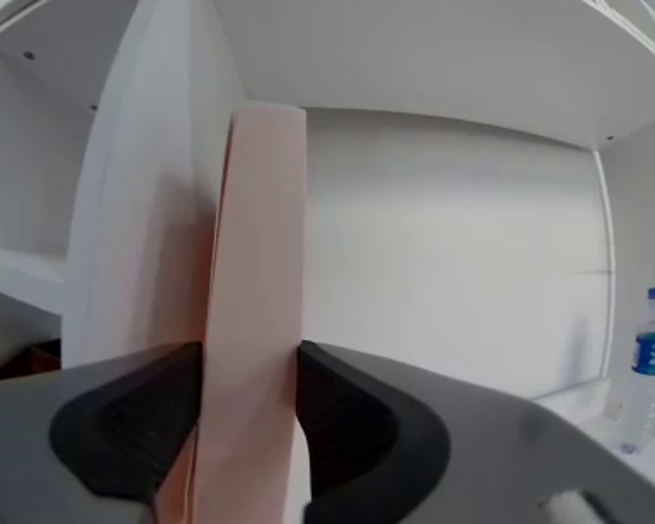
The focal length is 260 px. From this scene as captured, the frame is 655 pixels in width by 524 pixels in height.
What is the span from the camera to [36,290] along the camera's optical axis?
6.8cm

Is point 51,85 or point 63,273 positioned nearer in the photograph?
point 63,273

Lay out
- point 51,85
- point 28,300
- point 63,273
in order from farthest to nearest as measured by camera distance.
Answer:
point 51,85 → point 63,273 → point 28,300

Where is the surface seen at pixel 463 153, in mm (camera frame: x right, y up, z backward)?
(223, 160, -384)

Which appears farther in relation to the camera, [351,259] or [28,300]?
[351,259]

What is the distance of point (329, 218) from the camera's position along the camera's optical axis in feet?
1.20

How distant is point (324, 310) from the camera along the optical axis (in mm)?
364

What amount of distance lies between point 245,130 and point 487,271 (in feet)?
1.32

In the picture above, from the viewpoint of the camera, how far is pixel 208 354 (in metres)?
0.09

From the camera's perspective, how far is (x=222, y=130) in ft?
0.68

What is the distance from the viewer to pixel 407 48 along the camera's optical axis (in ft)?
0.73

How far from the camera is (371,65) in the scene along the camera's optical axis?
251mm

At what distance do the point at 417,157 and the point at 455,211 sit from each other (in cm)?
9.7

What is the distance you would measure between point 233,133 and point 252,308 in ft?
0.25

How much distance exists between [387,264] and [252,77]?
0.30m

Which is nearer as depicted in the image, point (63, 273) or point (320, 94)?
point (63, 273)

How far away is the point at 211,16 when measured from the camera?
0.465 feet

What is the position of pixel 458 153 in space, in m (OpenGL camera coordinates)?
(0.213, 0.160, -0.383)

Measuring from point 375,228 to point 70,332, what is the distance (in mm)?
354

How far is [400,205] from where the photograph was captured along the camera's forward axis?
0.38m

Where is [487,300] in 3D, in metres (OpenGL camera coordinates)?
(0.239, -0.061, -0.382)

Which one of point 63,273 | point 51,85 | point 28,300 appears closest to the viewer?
point 28,300

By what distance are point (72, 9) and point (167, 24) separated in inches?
5.90
